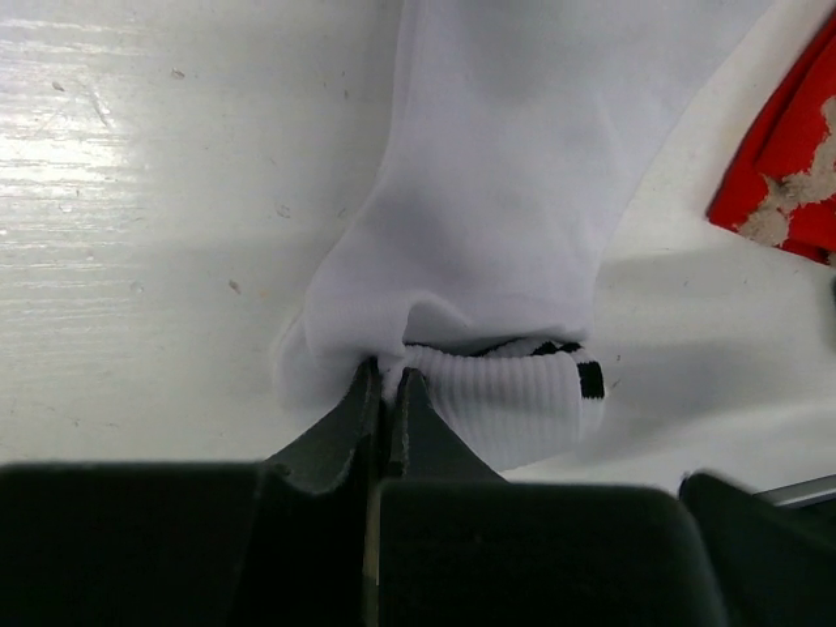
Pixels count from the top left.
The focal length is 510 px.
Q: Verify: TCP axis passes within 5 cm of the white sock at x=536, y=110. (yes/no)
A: No.
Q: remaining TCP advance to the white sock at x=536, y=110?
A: 3.9 cm.
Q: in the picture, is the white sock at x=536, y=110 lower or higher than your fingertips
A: Higher.
